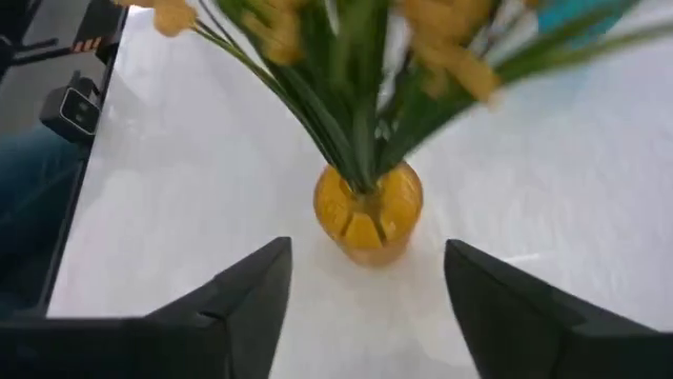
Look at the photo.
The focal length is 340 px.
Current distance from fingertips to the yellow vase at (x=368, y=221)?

3.5 inches

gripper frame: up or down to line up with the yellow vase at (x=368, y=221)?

down

